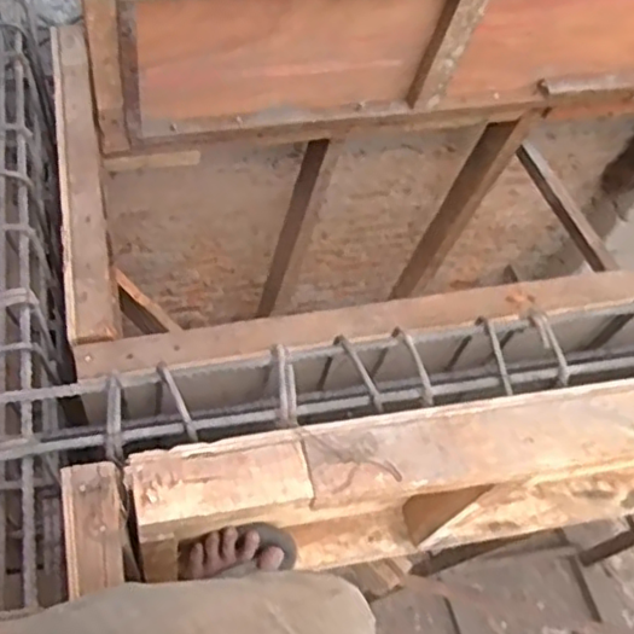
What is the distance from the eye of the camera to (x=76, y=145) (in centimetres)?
96.1

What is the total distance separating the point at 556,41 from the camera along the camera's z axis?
4.538 feet

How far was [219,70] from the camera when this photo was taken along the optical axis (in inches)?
49.43

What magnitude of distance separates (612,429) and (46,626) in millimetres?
557

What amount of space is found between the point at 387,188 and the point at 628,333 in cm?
116.9

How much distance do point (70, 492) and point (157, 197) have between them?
4.367ft

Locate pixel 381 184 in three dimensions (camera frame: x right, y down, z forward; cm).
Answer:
(17.9, -39.1, 211.0)

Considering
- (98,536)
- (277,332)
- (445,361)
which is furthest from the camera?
(445,361)

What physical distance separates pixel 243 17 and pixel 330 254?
48.80 inches

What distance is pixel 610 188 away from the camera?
2255 millimetres

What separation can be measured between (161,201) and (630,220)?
4.588 feet

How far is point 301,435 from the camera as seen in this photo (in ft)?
2.413

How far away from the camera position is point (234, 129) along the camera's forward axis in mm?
1386

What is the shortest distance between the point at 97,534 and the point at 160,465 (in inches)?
3.25

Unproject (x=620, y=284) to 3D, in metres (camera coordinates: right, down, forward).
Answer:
(0.369, -0.049, 0.978)

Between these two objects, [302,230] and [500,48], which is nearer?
[500,48]

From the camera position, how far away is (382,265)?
248.4cm

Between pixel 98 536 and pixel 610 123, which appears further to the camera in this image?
pixel 610 123

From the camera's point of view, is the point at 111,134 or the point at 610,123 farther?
the point at 610,123

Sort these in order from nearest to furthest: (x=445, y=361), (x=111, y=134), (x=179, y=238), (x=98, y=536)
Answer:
(x=98, y=536) → (x=445, y=361) → (x=111, y=134) → (x=179, y=238)

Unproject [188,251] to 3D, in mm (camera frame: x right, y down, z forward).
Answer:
(-367, -187, 2018)

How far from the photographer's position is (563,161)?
2.225m

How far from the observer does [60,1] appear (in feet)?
4.142
